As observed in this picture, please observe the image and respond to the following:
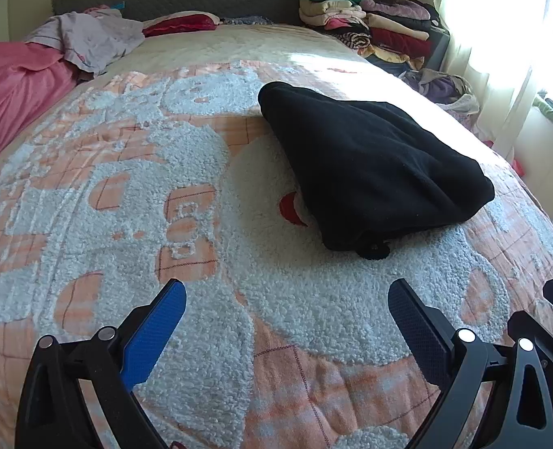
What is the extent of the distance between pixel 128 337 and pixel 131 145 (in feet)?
0.892

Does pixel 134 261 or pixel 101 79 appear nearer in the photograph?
pixel 134 261

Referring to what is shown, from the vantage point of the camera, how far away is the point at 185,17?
1.012m

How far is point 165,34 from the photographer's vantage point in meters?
0.996

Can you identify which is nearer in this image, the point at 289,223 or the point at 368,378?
the point at 368,378

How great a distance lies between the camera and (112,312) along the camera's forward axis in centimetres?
13.5

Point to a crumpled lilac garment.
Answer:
(91, 40)

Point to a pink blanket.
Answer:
(5, 93)

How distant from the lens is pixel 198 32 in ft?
3.234

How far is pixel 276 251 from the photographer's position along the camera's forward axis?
18.4cm

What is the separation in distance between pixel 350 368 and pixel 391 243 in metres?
0.110

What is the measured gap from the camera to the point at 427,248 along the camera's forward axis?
19.5 centimetres

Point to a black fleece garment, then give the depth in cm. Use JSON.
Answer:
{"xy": [371, 167], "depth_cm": 17.4}

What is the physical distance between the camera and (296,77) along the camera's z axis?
1.577 feet

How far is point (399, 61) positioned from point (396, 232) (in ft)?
5.637

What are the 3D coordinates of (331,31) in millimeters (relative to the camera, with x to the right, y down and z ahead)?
(337, -1223, 1216)

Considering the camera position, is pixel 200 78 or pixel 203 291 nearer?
pixel 203 291

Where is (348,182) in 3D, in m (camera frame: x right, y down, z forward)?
(0.050, -0.029, 0.170)

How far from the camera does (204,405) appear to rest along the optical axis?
110 millimetres

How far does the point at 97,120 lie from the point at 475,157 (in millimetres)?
678
